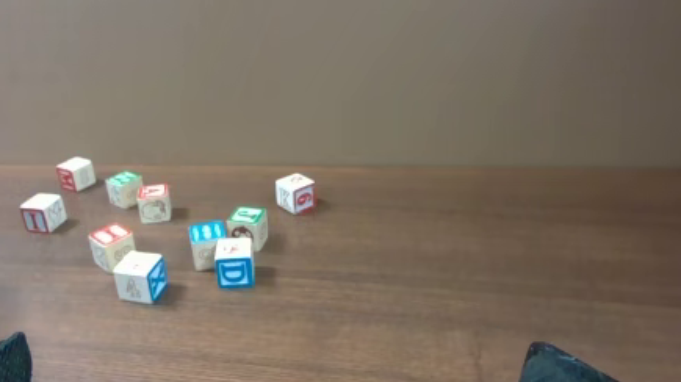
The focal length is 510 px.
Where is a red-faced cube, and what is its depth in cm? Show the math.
Location: (111, 241)
Edge pixels: (95, 260), (124, 227)
Span in pixels = √((124 - 95)² + (260 - 227)²) = 44 px
True span ≈ 3.8 cm
Distance = focal length × true span / span in pixels = 510 × 3.8 / 44 = 44.0 cm
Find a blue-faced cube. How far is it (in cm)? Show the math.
Location: (234, 251)
Edge pixels: (234, 238), (234, 287)
Span in pixels = 287 - 238 = 49 px
True span ≈ 3.9 cm
Distance = focal length × true span / span in pixels = 510 × 3.9 / 49 = 40.6 cm
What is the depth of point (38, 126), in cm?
67.9
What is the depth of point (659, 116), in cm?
55.3
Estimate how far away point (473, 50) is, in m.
0.553
